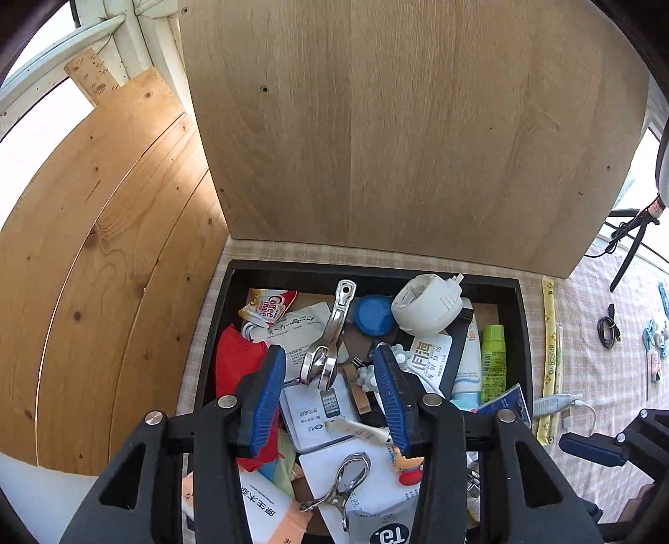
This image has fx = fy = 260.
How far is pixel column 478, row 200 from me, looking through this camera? 24.6 centimetres
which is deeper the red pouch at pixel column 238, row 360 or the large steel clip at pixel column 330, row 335 the large steel clip
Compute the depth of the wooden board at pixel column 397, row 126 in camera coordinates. 20.5 centimetres
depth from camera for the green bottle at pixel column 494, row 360 23.8 centimetres
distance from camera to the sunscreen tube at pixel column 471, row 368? 22.9 centimetres
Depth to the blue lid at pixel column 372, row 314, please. 27.9 centimetres
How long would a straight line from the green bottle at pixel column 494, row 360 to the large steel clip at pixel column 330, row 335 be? 18.8 centimetres
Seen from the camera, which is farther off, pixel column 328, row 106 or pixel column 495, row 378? pixel column 495, row 378
